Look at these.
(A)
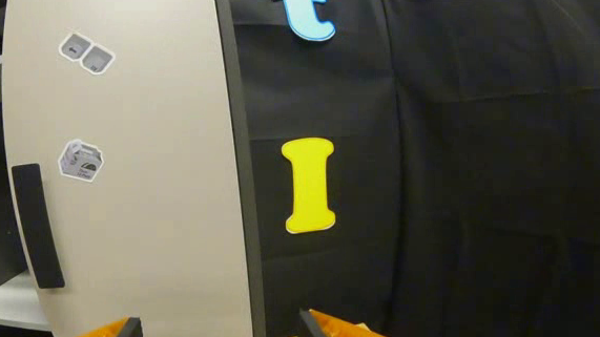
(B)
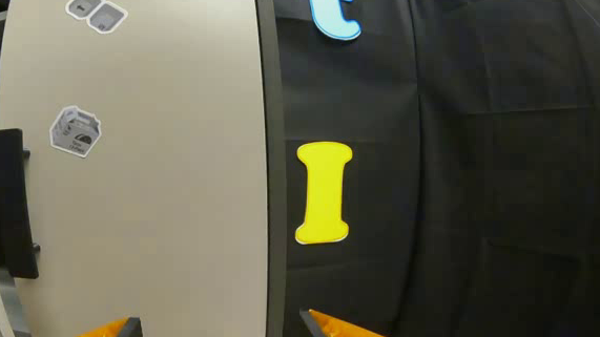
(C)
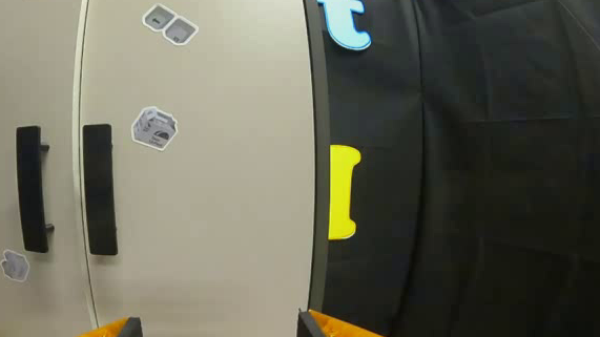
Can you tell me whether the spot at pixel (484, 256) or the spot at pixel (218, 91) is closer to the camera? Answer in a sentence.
Looking at the spot at pixel (484, 256) and the spot at pixel (218, 91), what sits nearer the lens is the spot at pixel (218, 91).
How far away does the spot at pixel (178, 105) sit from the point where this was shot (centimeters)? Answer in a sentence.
The distance between the lens and the spot at pixel (178, 105) is 32.3 centimeters.
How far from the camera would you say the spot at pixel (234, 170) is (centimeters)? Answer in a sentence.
In camera coordinates, the spot at pixel (234, 170) has a depth of 34.2 centimeters.
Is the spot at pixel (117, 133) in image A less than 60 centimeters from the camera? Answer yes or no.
Yes.
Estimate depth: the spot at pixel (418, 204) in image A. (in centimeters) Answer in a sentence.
From where the picture was taken, the spot at pixel (418, 204) in image A is about 106.5 centimeters away.
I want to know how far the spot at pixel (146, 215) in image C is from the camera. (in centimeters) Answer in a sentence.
In camera coordinates, the spot at pixel (146, 215) in image C has a depth of 31.8 centimeters.
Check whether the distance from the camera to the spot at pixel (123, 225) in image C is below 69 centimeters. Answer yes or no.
Yes.
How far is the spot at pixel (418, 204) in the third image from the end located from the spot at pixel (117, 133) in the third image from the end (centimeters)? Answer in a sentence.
The distance from the spot at pixel (418, 204) in the third image from the end to the spot at pixel (117, 133) in the third image from the end is 96.2 centimeters.
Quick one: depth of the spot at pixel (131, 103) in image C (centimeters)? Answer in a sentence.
The range from the camera to the spot at pixel (131, 103) in image C is 30.9 centimeters.
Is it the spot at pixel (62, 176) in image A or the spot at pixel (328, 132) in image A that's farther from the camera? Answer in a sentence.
Of the two, the spot at pixel (62, 176) in image A and the spot at pixel (328, 132) in image A, the farther is the spot at pixel (328, 132) in image A.
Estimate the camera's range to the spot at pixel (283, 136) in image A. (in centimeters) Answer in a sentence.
The z-distance from the camera to the spot at pixel (283, 136) in image A is 101.2 centimeters.
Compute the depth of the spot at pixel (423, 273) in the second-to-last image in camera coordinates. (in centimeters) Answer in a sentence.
The camera is separated from the spot at pixel (423, 273) in the second-to-last image by 99.3 centimeters.
